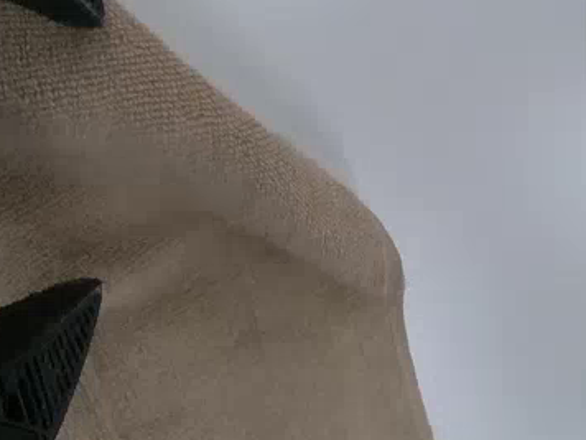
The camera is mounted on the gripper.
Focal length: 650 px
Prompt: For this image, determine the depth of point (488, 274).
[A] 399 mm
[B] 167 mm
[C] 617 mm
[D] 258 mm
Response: A

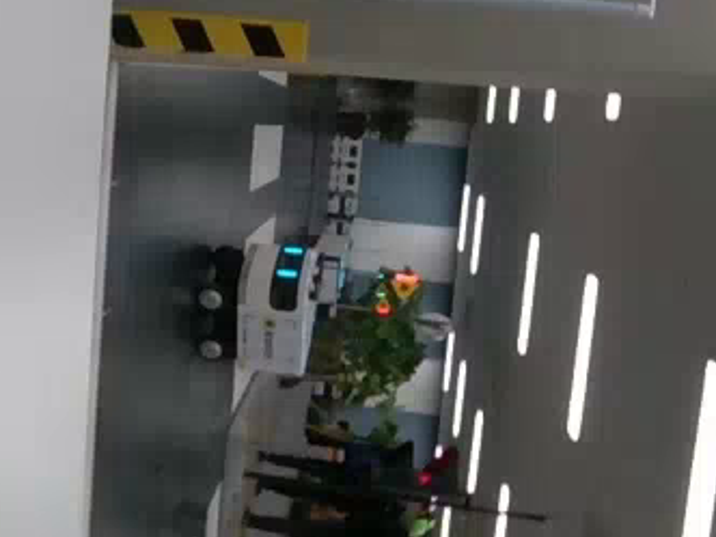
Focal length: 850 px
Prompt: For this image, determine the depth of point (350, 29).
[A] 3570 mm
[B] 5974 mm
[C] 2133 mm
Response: C

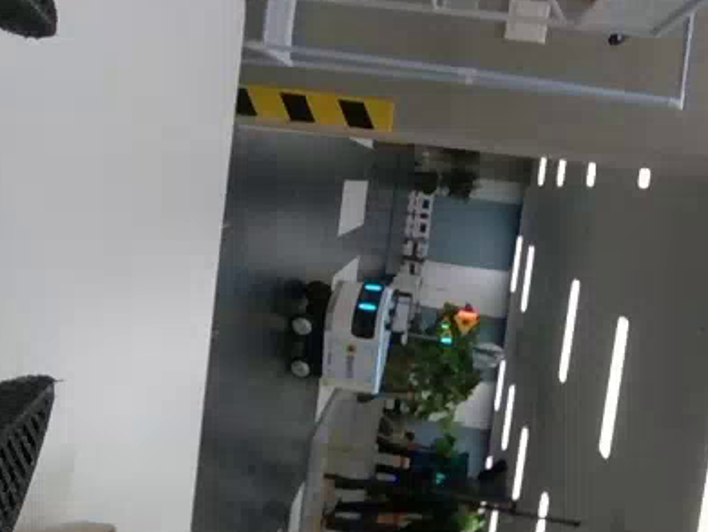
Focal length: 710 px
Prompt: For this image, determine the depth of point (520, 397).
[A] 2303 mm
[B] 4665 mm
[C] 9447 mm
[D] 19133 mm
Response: C

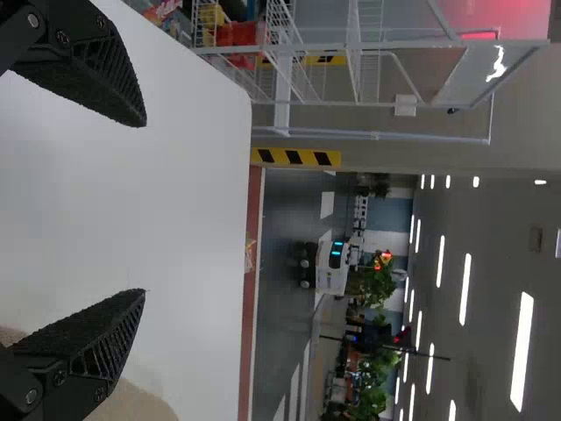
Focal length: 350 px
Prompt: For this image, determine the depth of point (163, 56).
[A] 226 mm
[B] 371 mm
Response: B

